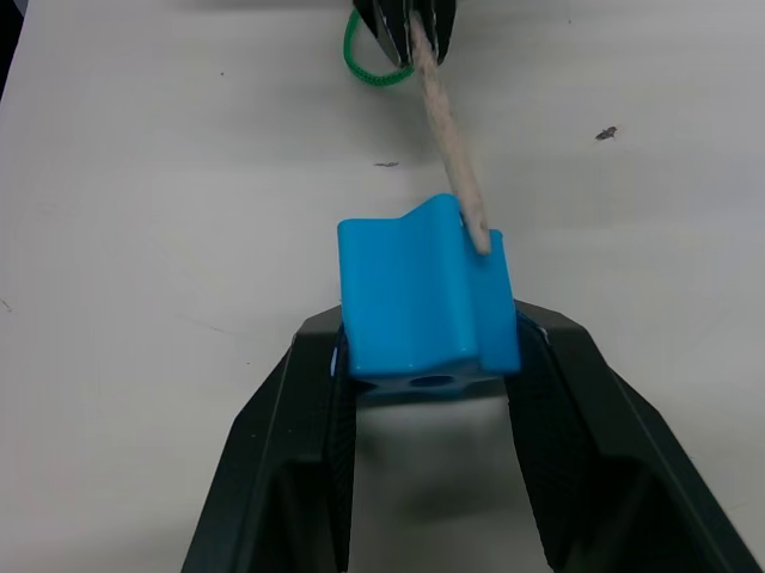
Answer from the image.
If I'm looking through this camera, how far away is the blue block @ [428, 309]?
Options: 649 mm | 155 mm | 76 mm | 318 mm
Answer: 76 mm
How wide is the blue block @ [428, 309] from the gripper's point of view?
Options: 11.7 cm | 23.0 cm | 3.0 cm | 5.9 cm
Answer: 3.0 cm
